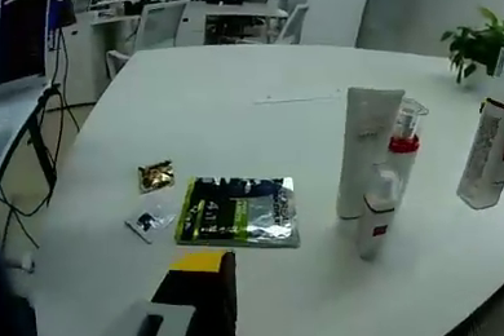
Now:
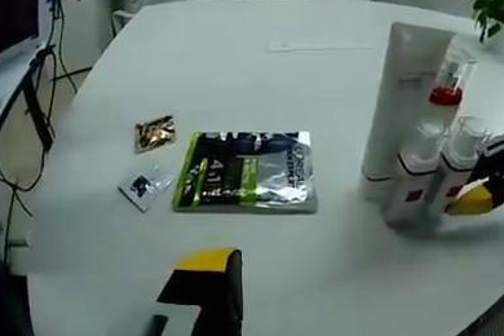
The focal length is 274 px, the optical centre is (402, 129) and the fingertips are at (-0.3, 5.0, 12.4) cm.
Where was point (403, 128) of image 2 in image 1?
[366, 174]
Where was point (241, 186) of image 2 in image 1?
[234, 224]
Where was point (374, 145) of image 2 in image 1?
[344, 189]
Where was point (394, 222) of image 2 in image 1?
[366, 255]
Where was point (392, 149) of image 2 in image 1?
[358, 192]
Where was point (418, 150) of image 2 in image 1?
[379, 192]
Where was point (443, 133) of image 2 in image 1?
[402, 176]
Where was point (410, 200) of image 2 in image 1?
[376, 235]
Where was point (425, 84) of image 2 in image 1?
[382, 137]
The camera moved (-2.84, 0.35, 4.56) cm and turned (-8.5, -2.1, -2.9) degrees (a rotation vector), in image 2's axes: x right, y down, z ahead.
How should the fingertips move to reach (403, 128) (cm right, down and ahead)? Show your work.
Same point in image 1: (366, 174)
Lens distortion: small
With the camera's turn undone = (366, 174) rotated by (8.5, 2.1, 2.9) degrees = (375, 131)
Parallax in x = 375 - 403 = -28 px
Pixels from centre = 375 - 402 = -27 px
Depth = (focal length × move right - pixels from centre × move ahead) / parallax = (274 × (-2.84) - (-27) × 4.56) / (-28) = (-778.16 - (-123.12)) / (-28) = -655.04 / (-28) = 23.4 cm
Right of the camera = (x - centre x) × depth / focal length = (403 - 402) × 23.4 / 274 = 0.1 cm
Down from the camera = (y - centre y) × depth / focal length = (128 - 129) × 23.4 / 274 = -0.1 cm
Offset = (right, down, depth) - fingertips = (0.1, -0.1, 23.4) - (-0.3, 5.0, 12.4) = (0.4, -5.1, 11.0) cm
Between the fingers? no
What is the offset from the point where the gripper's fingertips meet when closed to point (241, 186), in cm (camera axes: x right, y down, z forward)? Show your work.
Same point in image 1: (234, 224)
Lens distortion: too large to triangulate
Estimated depth ≈ 24.8 cm
Right of the camera ≈ -16.9 cm
Down from the camera ≈ 6.0 cm
Offset = (right, down, depth) - fingertips = (-16.9, 6.0, 24.8) - (-0.3, 5.0, 12.4) = (-16.6, 1.0, 12.4) cm
Between the fingers? no
